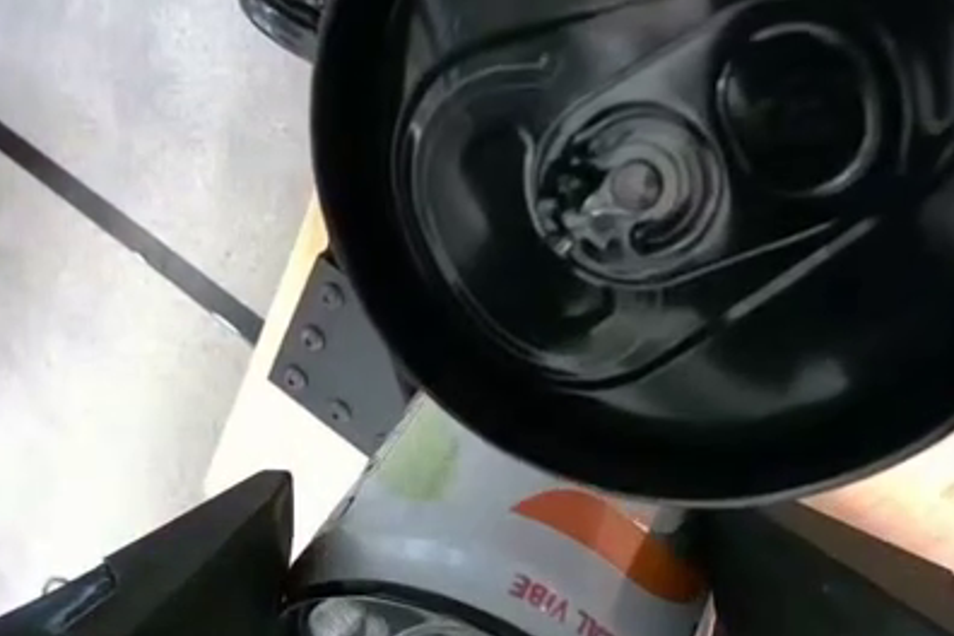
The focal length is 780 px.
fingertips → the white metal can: 0.030 m
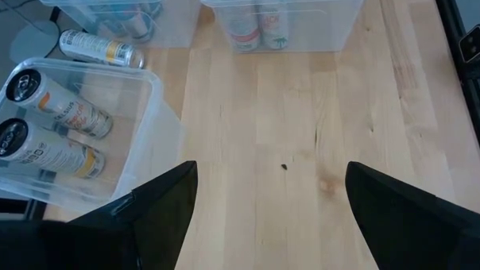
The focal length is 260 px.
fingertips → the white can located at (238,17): 0.351 m
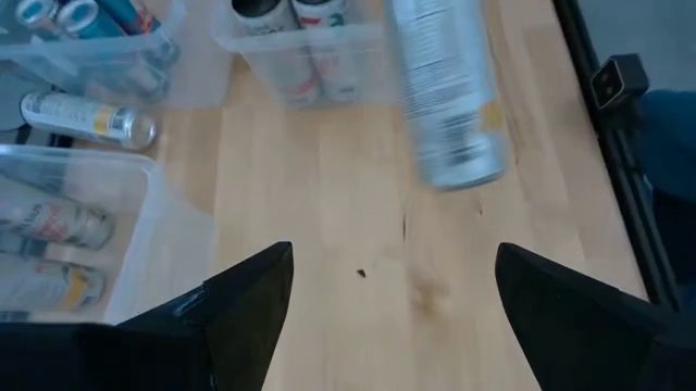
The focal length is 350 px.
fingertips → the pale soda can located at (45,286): 0.420 m
